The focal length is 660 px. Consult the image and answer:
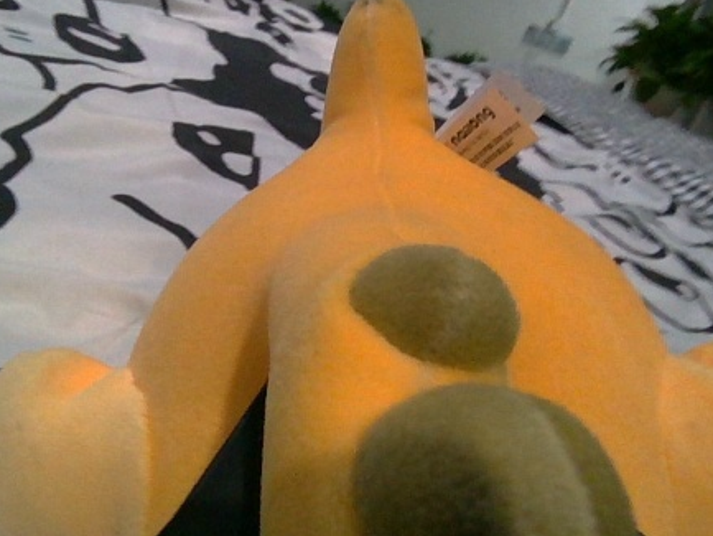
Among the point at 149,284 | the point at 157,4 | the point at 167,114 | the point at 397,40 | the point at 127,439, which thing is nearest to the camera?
the point at 127,439

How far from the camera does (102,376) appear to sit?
0.136 m

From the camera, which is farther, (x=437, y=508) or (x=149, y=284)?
(x=149, y=284)

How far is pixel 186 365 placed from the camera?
4.57 inches

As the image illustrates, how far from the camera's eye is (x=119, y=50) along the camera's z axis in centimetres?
53.6

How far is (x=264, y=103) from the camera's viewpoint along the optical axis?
535 mm

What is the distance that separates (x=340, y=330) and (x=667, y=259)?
0.529m

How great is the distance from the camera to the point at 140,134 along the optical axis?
1.221 feet

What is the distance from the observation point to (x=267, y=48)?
0.747m

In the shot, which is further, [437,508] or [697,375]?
[697,375]

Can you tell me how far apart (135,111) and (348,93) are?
10.95 inches

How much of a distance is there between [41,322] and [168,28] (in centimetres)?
54.3

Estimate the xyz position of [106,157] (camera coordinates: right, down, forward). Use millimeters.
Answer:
(-133, -59, 337)

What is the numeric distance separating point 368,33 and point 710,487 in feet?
0.427

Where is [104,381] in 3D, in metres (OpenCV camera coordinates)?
(-0.051, 0.023, 0.131)

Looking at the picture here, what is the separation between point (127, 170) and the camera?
33.1 centimetres

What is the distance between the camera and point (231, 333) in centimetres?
11.4

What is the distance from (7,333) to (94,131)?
188mm

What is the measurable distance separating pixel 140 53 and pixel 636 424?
53.7 centimetres

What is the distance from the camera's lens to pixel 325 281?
0.261ft

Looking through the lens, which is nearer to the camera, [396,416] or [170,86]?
[396,416]

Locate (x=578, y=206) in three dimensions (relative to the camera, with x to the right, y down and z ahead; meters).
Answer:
(0.195, -0.055, 0.590)

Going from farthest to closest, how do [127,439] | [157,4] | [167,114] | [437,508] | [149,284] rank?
[157,4] → [167,114] → [149,284] → [127,439] → [437,508]
